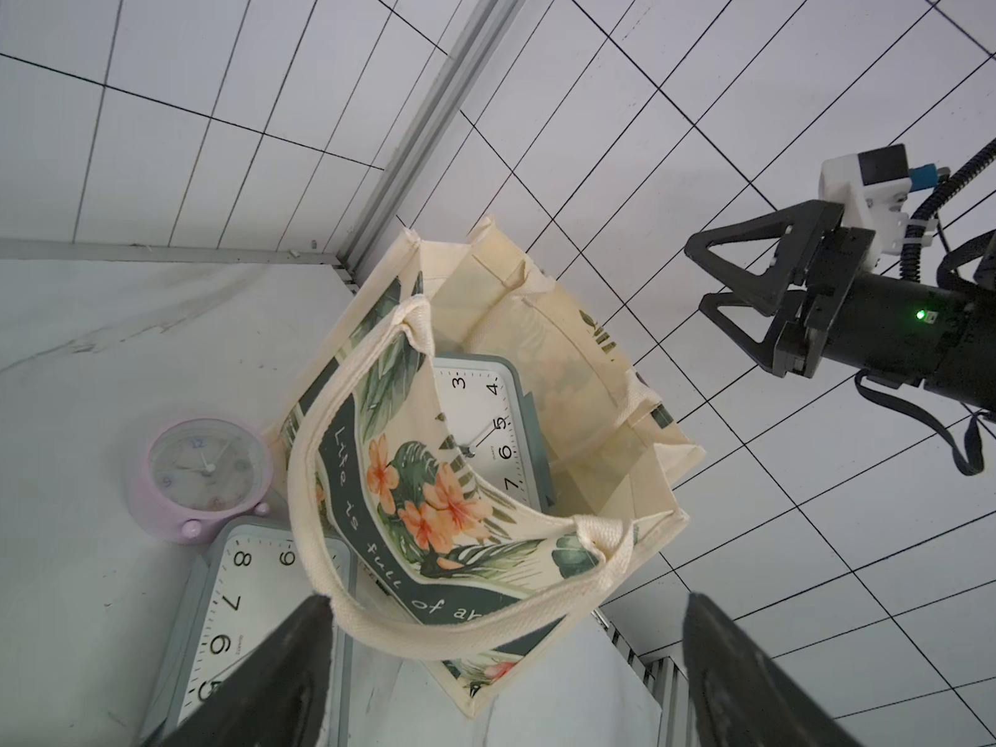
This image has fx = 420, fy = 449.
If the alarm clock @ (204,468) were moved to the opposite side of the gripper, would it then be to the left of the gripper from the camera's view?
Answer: No
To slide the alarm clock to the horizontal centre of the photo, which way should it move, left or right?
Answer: Right
